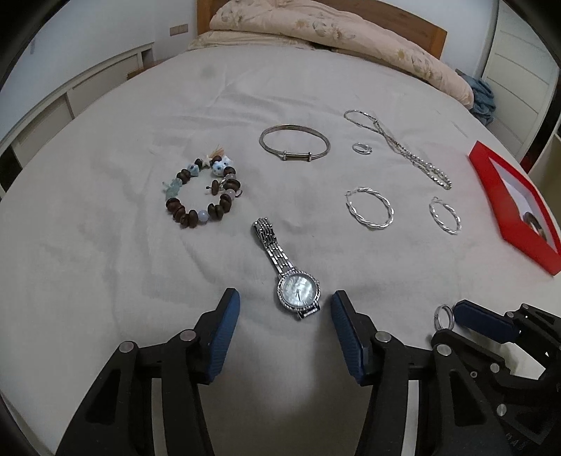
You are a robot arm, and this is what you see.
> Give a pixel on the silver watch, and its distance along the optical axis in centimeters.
(298, 291), 11.4 cm
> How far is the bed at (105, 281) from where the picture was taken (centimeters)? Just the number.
10.3
